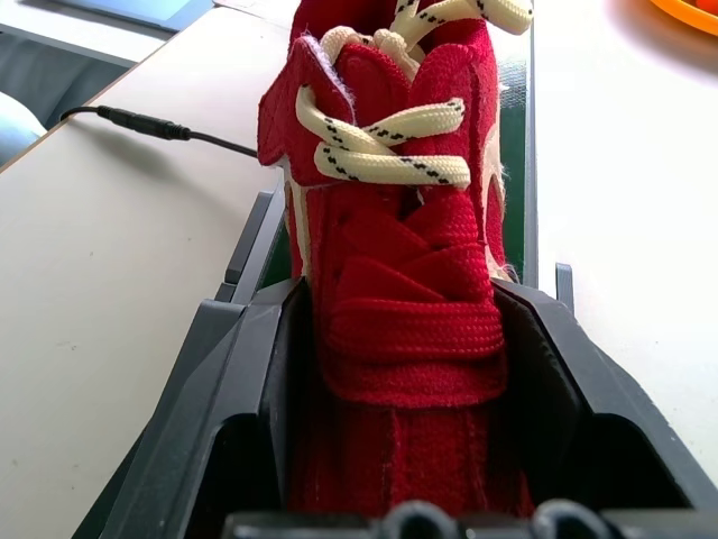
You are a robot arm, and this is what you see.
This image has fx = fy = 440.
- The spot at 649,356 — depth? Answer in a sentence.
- It's about 17.5 cm away.
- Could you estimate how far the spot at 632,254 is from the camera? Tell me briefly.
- 20.1 cm or so.
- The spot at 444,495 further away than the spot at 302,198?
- no
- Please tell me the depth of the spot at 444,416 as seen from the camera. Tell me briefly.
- 7.1 cm.
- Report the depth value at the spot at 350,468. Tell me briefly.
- 7.3 cm.
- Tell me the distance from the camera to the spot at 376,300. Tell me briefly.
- 7.7 cm.
